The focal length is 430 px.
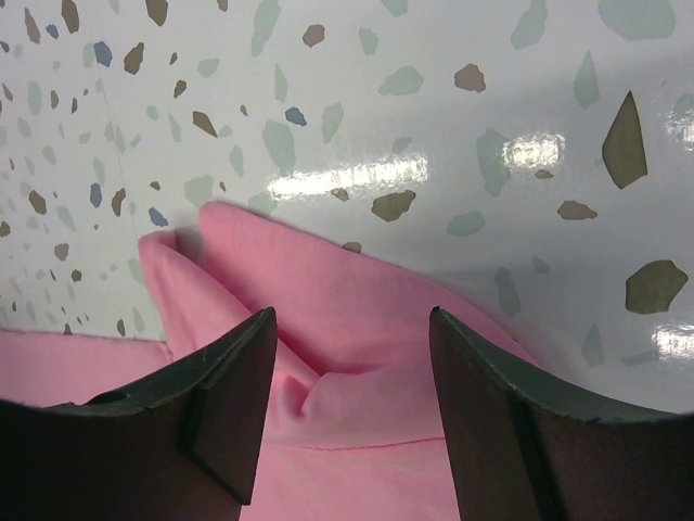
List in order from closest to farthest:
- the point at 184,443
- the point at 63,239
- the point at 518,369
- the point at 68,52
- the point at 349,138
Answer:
the point at 184,443, the point at 518,369, the point at 349,138, the point at 68,52, the point at 63,239

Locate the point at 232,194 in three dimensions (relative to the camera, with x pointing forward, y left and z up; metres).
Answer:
(0.206, 0.059, 0.035)

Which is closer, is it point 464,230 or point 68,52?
point 464,230

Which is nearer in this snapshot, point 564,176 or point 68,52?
point 564,176

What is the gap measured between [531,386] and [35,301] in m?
0.378

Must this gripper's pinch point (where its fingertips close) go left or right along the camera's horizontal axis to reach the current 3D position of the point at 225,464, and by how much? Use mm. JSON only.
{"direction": "left", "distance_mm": 26}

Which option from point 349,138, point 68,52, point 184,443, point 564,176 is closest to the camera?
point 184,443

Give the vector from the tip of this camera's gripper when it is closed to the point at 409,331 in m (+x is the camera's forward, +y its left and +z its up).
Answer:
(0.028, -0.024, -0.009)

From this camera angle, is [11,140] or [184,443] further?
[11,140]

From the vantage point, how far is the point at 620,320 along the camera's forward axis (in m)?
0.139

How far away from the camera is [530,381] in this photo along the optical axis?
0.083 meters

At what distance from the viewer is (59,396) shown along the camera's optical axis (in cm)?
34.9

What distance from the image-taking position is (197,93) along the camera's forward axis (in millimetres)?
201

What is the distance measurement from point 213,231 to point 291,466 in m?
0.133

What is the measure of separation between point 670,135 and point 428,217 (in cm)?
7.7

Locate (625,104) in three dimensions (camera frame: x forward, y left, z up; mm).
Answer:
(125, -80, 48)

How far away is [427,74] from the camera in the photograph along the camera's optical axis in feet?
0.490

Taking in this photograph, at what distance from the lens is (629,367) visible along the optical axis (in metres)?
0.141

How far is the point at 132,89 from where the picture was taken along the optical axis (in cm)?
22.2

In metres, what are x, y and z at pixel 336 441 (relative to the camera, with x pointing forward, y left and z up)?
(0.181, 0.008, -0.074)

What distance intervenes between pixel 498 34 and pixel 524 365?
4.16 inches

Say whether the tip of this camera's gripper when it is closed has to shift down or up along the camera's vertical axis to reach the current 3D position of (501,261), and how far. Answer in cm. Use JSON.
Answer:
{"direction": "up", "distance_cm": 2.0}

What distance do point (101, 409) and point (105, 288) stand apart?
0.835ft

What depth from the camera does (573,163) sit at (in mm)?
135

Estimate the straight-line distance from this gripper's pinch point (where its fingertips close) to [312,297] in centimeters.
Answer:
5.1

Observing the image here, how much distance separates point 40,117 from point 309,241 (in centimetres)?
21.3

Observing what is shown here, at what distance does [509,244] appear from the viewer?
15.0 cm
